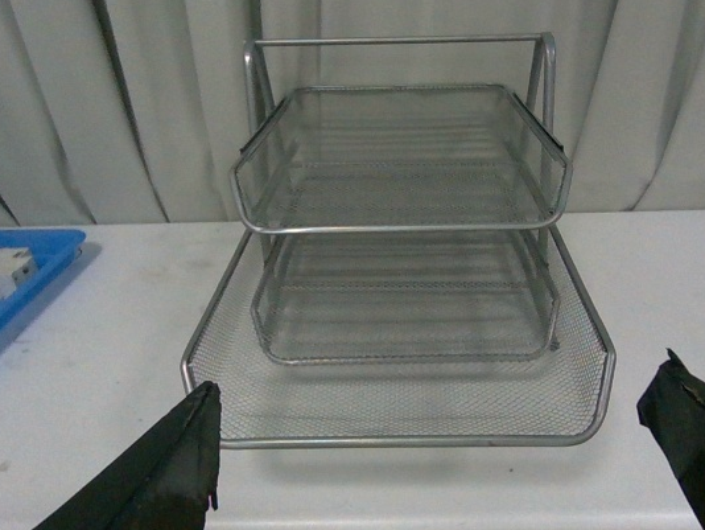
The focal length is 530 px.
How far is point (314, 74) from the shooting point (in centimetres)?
66.1

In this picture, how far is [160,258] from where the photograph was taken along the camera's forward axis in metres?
0.699

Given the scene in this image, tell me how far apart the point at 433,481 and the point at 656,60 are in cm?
56.5

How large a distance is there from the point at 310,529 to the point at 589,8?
627 millimetres

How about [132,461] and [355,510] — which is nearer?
[132,461]

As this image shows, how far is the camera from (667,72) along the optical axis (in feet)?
2.044

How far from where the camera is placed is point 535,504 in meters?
0.367

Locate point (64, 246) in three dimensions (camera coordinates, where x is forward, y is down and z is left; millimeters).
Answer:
(696, -24, 376)

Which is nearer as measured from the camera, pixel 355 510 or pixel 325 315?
pixel 355 510

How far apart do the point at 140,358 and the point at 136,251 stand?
23.5 centimetres

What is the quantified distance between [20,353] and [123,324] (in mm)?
100

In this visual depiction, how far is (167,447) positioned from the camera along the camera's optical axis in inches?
3.15

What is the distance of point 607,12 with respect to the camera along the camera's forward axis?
0.609 metres

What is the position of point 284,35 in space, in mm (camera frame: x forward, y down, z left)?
(630, -275, 81)

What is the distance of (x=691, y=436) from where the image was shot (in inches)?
3.38

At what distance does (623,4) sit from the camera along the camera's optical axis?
59.5cm

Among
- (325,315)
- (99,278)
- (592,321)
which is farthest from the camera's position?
(99,278)

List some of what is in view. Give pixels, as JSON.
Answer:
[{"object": "rack", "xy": [398, 225]}]
